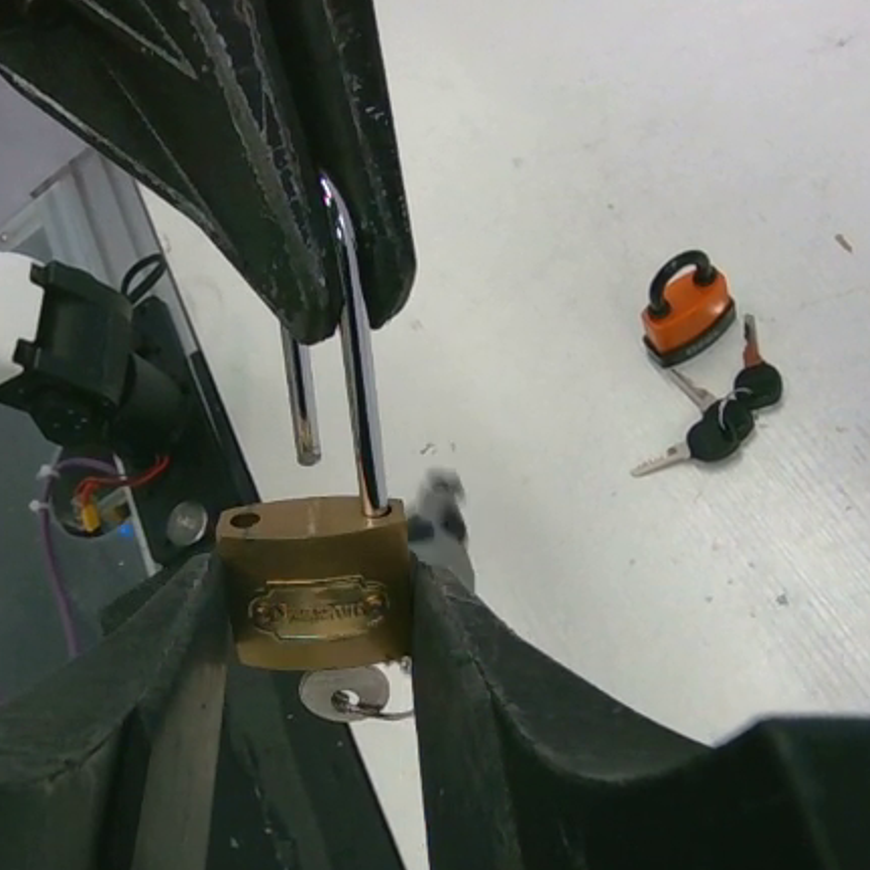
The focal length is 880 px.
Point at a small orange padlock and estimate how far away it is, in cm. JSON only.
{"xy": [685, 319], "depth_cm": 42.7}
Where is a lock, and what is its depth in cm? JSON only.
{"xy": [315, 554], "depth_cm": 13.6}
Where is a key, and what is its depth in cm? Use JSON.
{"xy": [755, 380], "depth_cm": 43.1}
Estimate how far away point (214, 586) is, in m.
0.13
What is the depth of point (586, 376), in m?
0.48
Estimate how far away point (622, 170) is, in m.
0.51
